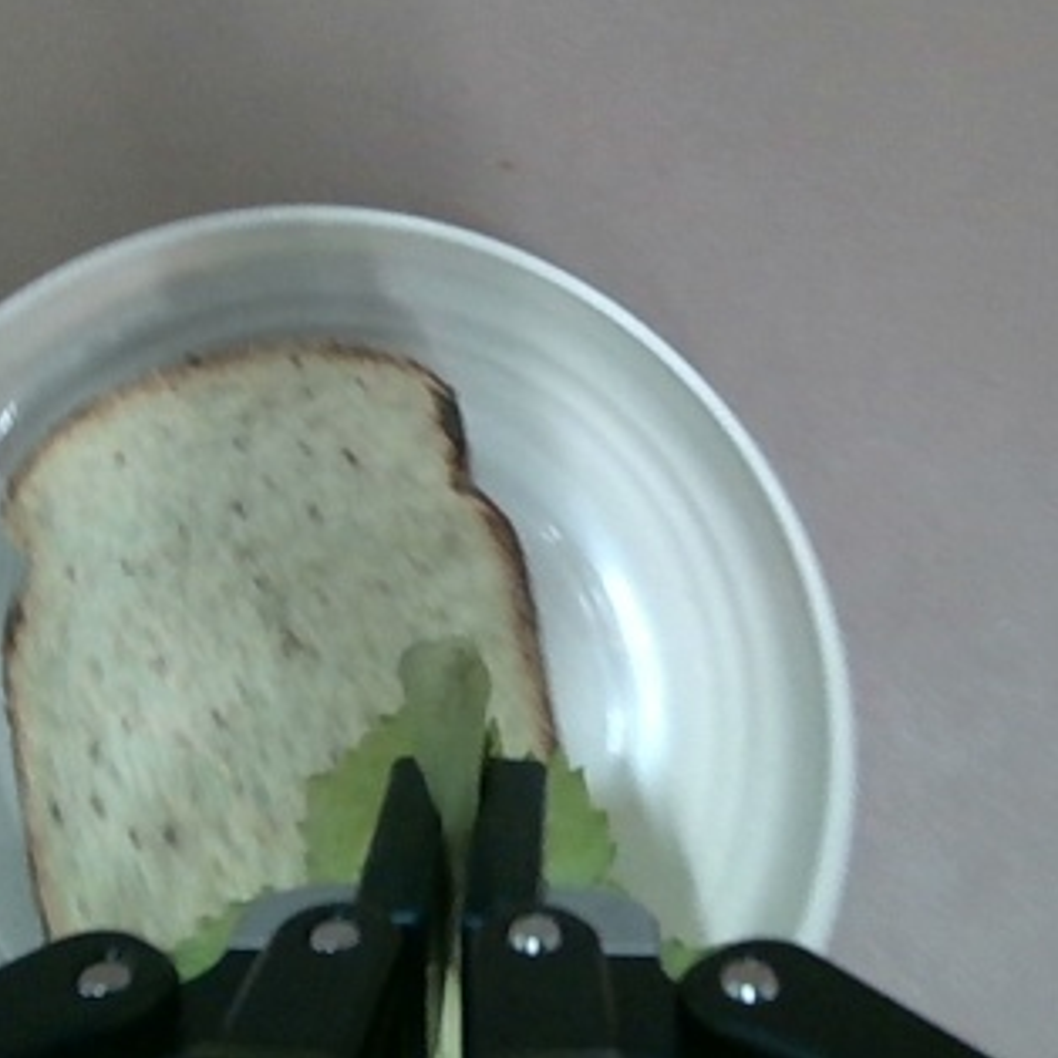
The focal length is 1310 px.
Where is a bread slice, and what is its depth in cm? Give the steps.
Position in the image: (261, 614)
Opposite edges: (9, 710), (529, 593)
Span in the image = √((529 - 9)² + (710 - 593)²) = 533 px
Actual span ≈ 10.1 cm
Depth = focal length · actual span / span in the image = 1310 · 10.1 / 533 = 24.8 cm
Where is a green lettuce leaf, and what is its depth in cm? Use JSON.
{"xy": [453, 786], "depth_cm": 14.8}
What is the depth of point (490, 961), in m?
0.11
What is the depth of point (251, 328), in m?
0.25
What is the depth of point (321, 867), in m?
0.15
